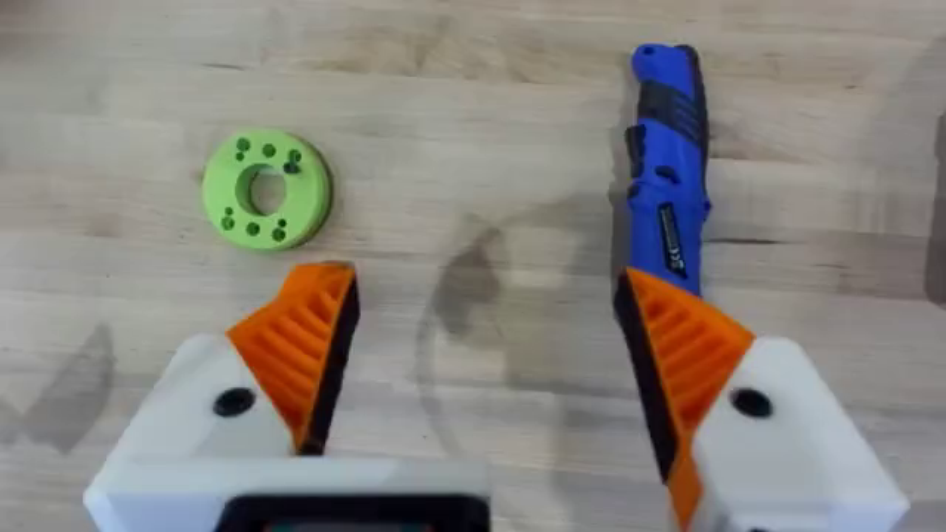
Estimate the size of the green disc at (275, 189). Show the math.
Actual size ≈ 9.1 cm
Endpoints: (203, 189), (330, 189)
Size in pixels = 330 − 203 = 127 px
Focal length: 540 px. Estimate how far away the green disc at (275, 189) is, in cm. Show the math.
Depth = focal length × actual size / size in pixels = 540 × 9.1 / 127 = 38.7 cm
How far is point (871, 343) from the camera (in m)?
0.386
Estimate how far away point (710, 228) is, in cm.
39.0
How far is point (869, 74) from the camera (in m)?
0.383
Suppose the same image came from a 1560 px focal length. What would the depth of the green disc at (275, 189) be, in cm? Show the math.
Depth = focal length × actual size / size in pixels = 1560 × 9.1 / 127 = 111.8 cm
